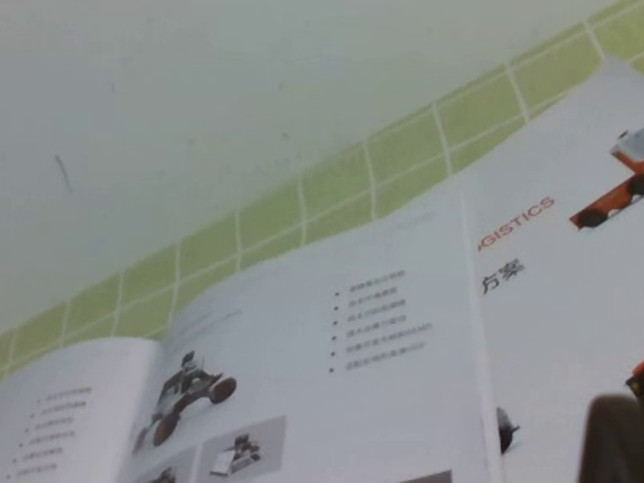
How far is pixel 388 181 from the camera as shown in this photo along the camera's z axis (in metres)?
0.520

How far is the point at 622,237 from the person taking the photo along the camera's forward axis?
1.317 feet

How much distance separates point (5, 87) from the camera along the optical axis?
22.00 inches

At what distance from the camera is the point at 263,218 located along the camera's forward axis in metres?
0.564

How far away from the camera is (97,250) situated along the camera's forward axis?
2.078ft

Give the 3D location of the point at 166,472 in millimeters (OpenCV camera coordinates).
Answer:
(-71, 106, 450)

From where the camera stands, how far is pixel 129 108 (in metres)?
0.561

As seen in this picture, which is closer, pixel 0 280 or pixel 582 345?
pixel 582 345

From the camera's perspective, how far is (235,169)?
590mm

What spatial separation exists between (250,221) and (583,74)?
20.1 centimetres

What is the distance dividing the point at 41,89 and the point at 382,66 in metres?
0.197

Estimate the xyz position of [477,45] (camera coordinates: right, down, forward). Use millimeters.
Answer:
(84, -106, 534)

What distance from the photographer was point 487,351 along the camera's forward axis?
0.399m

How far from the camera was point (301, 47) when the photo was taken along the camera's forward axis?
0.534m

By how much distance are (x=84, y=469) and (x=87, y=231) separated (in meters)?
0.187

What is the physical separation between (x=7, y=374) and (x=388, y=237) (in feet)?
0.876

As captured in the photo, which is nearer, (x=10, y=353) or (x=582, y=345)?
(x=582, y=345)

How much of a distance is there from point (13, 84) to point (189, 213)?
0.132 meters

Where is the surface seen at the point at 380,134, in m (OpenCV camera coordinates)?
(0.034, -0.061, 0.559)

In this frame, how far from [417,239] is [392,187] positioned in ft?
0.175

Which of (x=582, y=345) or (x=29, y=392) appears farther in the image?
(x=29, y=392)
